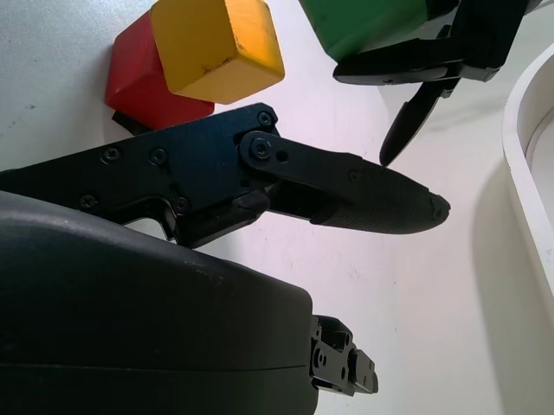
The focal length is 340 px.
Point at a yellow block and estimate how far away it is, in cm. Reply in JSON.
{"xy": [218, 45], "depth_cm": 16.3}
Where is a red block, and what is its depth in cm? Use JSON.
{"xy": [137, 91], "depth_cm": 19.3}
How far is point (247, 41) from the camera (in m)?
0.169
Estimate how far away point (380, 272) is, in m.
0.532
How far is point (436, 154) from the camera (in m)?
0.786
